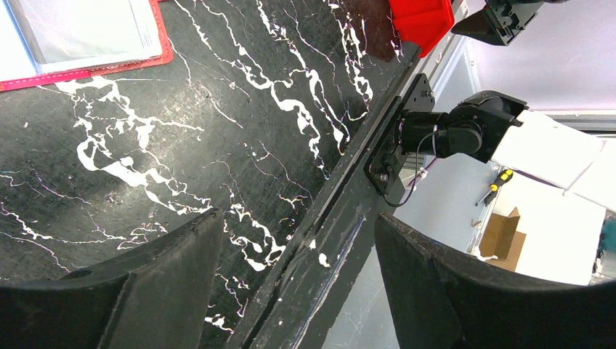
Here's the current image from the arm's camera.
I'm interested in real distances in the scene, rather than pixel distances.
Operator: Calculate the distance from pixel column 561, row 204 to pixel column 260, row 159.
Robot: 109.0 in
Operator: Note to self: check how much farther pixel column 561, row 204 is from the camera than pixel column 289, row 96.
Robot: 76.8 in
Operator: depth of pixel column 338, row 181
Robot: 15.7 in
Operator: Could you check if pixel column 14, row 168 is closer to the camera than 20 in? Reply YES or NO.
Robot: YES
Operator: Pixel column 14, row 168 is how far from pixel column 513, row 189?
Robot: 114.6 in
